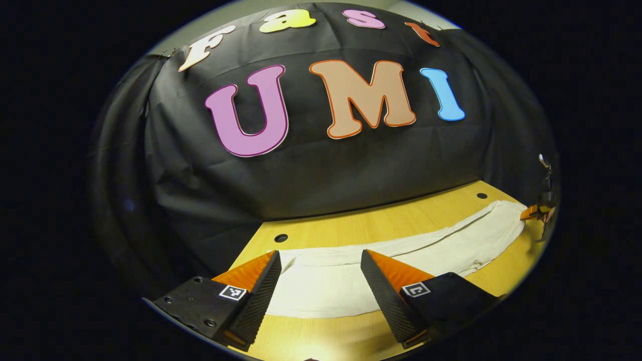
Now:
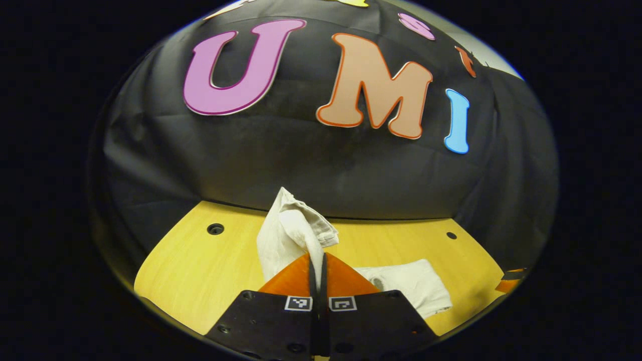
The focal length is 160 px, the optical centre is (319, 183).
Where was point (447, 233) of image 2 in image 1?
[478, 195]
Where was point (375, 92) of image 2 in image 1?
[362, 100]
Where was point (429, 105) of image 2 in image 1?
[411, 91]
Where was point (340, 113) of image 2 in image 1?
[344, 127]
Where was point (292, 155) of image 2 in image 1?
[324, 167]
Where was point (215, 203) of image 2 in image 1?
[275, 220]
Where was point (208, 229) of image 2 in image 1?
[275, 240]
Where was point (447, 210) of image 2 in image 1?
[471, 174]
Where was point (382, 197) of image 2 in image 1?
[407, 179]
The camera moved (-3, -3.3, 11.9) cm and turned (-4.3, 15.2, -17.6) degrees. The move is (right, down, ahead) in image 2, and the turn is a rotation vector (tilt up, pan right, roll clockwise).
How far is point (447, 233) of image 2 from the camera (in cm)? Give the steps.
Same point in image 1: (478, 195)
Lens distortion: too large to triangulate
Estimated depth ≈ 49.1 cm
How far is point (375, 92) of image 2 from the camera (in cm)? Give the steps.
Same point in image 1: (362, 100)
Lens distortion: too large to triangulate
Estimated depth ≈ 29.6 cm
